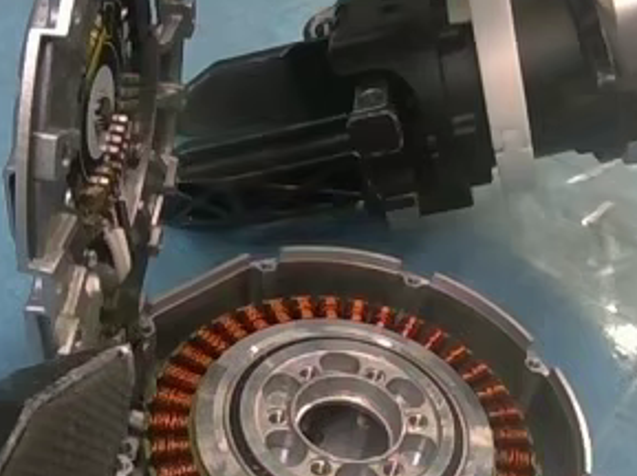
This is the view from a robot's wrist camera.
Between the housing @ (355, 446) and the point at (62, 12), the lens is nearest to the point at (62, 12).
